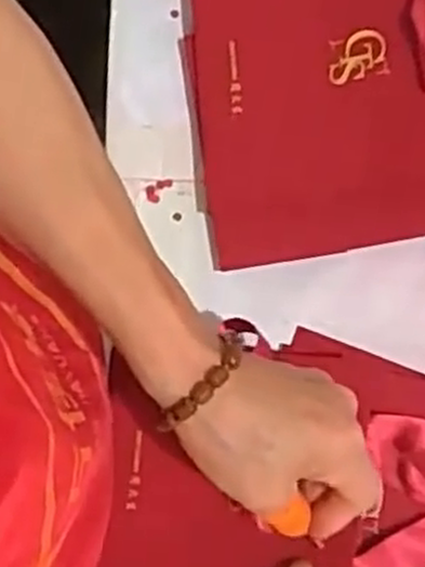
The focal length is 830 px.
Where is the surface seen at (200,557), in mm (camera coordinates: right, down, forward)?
(-6, 138, 411)

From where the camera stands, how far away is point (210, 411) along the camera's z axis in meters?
0.34

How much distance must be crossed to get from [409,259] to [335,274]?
0.139 feet

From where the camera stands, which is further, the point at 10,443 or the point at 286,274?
the point at 286,274

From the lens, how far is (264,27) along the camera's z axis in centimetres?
47.2

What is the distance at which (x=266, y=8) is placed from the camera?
0.47 meters

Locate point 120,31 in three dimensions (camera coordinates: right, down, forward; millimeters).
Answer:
(-55, -148, 498)

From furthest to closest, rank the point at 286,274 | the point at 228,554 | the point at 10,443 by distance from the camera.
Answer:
the point at 286,274 > the point at 228,554 > the point at 10,443

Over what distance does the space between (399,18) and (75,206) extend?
222 millimetres

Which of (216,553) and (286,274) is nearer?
(216,553)

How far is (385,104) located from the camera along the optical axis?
1.455ft

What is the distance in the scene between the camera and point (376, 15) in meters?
0.45

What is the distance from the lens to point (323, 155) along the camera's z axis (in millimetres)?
454

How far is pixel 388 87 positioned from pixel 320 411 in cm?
18.8

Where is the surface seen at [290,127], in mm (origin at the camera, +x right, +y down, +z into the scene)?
(42, -85, 461)

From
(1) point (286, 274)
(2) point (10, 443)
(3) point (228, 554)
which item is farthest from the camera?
(1) point (286, 274)

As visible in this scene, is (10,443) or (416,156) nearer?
(10,443)

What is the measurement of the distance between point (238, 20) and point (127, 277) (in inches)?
8.29

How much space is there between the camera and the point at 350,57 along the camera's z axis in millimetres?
452

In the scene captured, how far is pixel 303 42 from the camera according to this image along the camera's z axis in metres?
0.46

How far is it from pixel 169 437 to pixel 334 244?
0.450 ft

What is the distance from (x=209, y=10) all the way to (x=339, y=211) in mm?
140

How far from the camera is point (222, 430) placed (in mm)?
339
